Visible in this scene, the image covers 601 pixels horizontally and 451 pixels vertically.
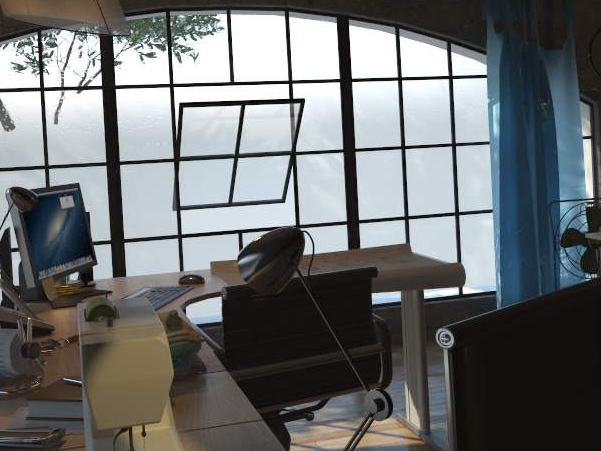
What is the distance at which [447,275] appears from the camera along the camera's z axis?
323cm

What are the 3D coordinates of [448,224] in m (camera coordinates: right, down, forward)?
(2.54, -0.02, 15.03)

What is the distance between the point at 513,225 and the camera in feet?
17.3

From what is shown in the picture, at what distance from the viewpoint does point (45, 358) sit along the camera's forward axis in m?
2.25

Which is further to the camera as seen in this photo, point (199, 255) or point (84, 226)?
point (199, 255)

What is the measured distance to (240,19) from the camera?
62.3 feet

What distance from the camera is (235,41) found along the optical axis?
18897mm

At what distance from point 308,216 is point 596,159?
11.4 metres

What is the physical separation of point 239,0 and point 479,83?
12.4 metres

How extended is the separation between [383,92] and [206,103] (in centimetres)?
1306

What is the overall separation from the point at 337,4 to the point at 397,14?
375 mm

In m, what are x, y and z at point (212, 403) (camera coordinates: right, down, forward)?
(-0.17, 0.35, 1.78)

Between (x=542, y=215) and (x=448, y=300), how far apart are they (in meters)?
0.77

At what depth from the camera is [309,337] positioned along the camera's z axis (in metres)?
2.59

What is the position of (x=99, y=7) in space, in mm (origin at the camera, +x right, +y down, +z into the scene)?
(-643, -698, 2824)

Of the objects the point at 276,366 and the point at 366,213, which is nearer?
the point at 276,366

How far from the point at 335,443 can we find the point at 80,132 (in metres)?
16.8

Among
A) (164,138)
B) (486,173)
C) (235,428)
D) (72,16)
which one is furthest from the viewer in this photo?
(164,138)

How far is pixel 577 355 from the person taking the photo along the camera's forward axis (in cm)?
128

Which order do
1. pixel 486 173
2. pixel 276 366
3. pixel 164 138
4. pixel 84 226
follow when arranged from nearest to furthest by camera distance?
pixel 276 366, pixel 84 226, pixel 486 173, pixel 164 138

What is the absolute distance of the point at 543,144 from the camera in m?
5.20

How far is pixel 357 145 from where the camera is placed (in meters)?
17.1
